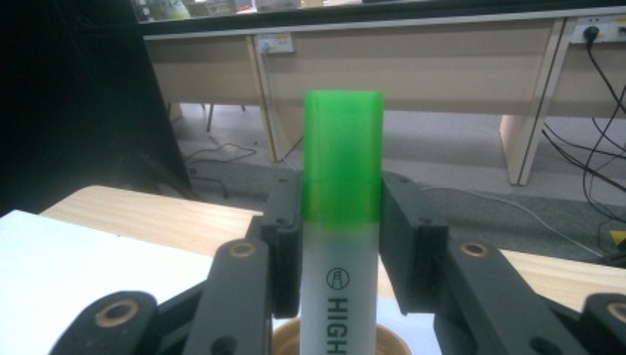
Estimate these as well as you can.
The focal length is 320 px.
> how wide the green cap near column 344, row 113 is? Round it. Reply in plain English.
Side to side, the width of the green cap near column 344, row 113 is about 2 centimetres.
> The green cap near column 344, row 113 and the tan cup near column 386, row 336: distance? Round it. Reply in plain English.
A string stretched from the green cap near column 344, row 113 to the tan cup near column 386, row 336 would measure 12 centimetres.
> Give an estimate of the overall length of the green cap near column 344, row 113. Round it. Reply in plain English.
The longest visible dimension of the green cap near column 344, row 113 is 4 centimetres.
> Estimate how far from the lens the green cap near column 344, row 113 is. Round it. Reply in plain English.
The range from the camera to the green cap near column 344, row 113 is 9 centimetres.
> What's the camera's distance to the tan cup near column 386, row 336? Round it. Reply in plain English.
In camera coordinates, the tan cup near column 386, row 336 has a depth of 16 centimetres.
